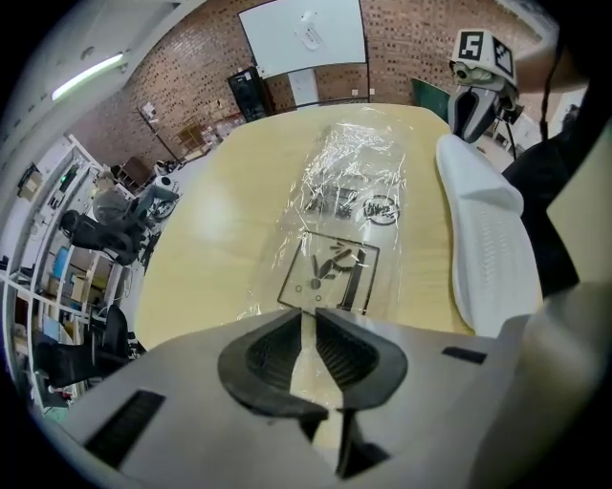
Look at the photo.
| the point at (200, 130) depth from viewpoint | 198.8cm. |
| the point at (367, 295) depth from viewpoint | 10.7cm. |
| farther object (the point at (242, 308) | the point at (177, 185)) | The point at (177, 185). |
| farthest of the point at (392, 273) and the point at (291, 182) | The point at (291, 182). |
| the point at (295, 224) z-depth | 15.4cm. |
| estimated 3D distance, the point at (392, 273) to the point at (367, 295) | 2.8cm. |
